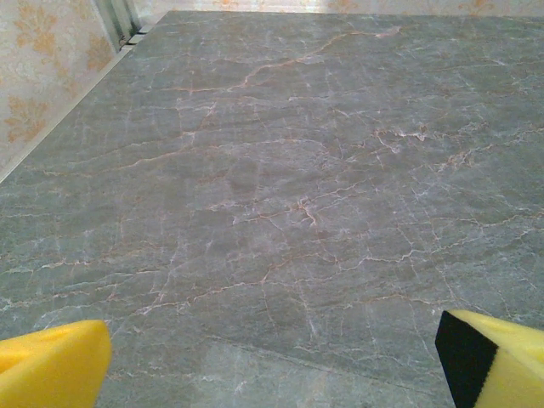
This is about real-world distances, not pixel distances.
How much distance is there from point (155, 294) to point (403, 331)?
0.421 feet

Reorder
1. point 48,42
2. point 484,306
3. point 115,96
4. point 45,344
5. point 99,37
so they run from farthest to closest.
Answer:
point 99,37 → point 48,42 → point 115,96 → point 484,306 → point 45,344

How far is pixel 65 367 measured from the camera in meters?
0.077

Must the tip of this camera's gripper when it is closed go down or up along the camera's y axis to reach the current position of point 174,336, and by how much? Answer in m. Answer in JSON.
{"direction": "down", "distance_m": 0.031}

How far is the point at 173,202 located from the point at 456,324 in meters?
0.179

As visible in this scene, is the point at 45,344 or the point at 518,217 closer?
the point at 45,344

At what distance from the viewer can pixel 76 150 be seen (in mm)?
262

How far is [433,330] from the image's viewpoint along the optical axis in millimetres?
158

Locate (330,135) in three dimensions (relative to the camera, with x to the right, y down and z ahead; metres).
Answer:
(0.047, -0.052, 0.253)

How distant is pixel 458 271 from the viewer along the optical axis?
176 mm

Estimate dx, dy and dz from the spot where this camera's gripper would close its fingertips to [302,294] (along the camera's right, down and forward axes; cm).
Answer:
(1.7, 1.2, 8.1)

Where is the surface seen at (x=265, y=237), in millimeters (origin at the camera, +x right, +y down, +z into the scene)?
(-1, 19, 199)

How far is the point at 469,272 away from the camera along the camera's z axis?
0.176 meters

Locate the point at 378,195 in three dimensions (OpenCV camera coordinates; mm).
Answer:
(71, -6, 213)

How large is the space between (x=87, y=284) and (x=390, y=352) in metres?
0.164

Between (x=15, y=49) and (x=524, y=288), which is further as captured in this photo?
(x=15, y=49)

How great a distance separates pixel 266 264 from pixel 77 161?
0.173 m

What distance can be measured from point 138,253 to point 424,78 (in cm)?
27.4

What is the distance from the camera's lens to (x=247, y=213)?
0.211 meters

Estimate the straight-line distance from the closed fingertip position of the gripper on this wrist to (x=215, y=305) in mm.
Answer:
87

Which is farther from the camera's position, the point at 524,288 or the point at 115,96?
the point at 115,96

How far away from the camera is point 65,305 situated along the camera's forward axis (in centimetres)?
17.9

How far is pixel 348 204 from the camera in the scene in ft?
0.690

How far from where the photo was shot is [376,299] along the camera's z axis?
170 mm

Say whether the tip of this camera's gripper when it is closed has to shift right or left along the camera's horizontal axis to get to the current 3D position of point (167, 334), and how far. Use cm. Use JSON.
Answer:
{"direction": "left", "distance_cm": 5.1}

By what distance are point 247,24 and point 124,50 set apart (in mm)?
156

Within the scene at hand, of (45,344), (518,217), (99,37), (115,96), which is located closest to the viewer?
(45,344)
